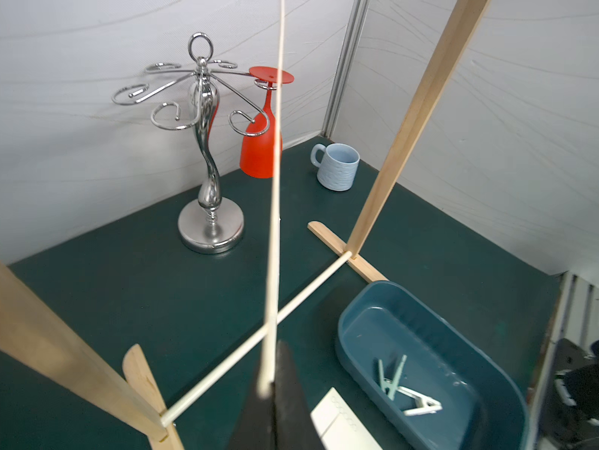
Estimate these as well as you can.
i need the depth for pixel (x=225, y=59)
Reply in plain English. Its depth is about 19.5 inches.
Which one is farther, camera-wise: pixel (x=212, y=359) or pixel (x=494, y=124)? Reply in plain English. Pixel (x=494, y=124), it's more distant.
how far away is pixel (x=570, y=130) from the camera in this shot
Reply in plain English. Roughly 22.0 inches from the viewpoint.
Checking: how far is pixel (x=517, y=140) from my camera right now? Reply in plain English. That's 24.3 inches.
